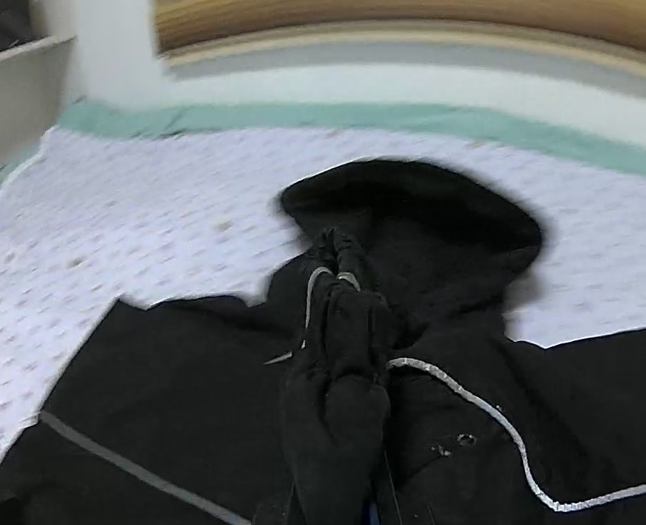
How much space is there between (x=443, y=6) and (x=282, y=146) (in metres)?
0.396

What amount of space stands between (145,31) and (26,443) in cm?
108.0

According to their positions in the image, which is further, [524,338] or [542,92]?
[542,92]

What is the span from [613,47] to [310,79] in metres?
0.593

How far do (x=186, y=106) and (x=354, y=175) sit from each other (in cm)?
75.5

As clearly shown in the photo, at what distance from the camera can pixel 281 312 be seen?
380 millimetres

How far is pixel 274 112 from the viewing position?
90.4 cm

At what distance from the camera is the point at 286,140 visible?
2.609ft

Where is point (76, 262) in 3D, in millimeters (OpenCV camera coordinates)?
(-380, -16, 606)

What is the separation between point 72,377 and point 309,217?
0.930ft

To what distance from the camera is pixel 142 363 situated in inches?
13.26

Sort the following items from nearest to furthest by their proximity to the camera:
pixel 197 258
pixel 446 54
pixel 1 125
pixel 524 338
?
1. pixel 524 338
2. pixel 197 258
3. pixel 446 54
4. pixel 1 125

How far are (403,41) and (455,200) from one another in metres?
0.498

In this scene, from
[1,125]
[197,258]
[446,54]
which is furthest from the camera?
[1,125]

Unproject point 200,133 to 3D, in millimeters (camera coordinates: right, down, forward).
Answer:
(-264, -290, 912)

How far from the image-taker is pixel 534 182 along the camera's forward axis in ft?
2.002

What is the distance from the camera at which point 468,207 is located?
0.409 metres

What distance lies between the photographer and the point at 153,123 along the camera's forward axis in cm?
102.7

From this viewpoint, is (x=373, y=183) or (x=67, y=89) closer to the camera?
(x=373, y=183)

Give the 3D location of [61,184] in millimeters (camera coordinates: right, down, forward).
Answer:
(-591, -205, 873)

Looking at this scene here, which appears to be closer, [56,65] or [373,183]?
[373,183]

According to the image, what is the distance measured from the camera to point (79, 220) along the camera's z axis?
711 mm

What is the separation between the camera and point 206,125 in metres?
0.937
